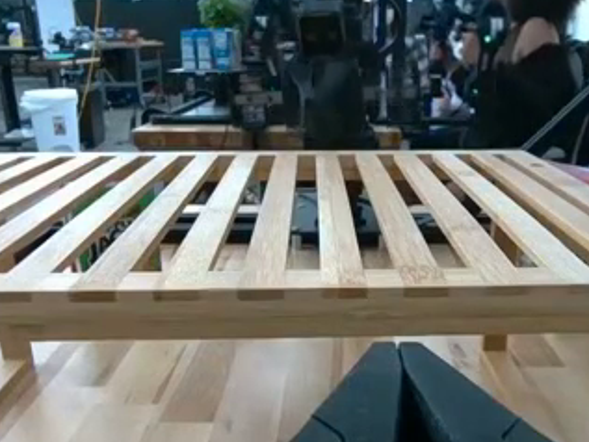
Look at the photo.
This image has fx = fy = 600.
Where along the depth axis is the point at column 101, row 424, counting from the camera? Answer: Approx. 41.5 cm.
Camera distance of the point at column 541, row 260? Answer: Approx. 22.4 cm.
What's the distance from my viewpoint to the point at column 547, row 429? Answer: Approx. 38.4 cm.
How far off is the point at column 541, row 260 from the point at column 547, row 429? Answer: Approx. 21.7 cm.
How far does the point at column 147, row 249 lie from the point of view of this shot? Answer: Approx. 24.8 cm.
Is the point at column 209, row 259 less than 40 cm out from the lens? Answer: Yes.
